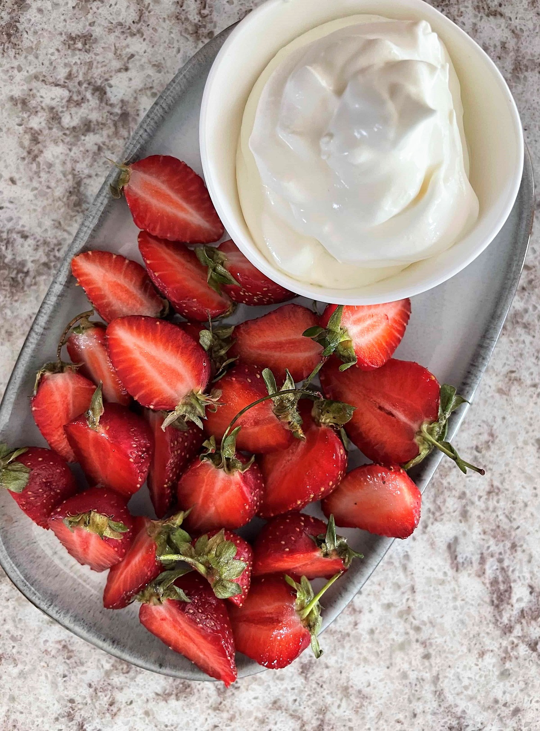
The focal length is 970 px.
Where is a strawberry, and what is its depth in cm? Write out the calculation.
Location: (394, 412)
Edges: (321, 371), (482, 470)
Size in the image = sqrt((482 - 321)^2 + (470 - 371)^2) = 189 px
True size ≈ 6.9 cm
Depth = focal length * true size / size in the image = 970 * 6.9 / 189 = 35.4 cm
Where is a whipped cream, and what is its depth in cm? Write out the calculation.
Location: (355, 153)
Edges: (329, 285), (381, 17)
Size in the image = sqrt((381 - 329)^2 + (285 - 17)^2) = 273 px
True size ≈ 8.2 cm
Depth = focal length * true size / size in the image = 970 * 8.2 / 273 = 29.1 cm
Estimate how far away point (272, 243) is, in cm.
30.7
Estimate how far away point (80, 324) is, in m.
0.353
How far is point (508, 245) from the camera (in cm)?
36.0
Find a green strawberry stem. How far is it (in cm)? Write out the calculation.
Location: (267, 398)
Edges: (225, 429), (317, 391)
Size in the image = sqrt((317 - 225)^2 + (429 - 391)^2) = 100 px
True size ≈ 3.4 cm
Depth = focal length * true size / size in the image = 970 * 3.4 / 100 = 33.0 cm
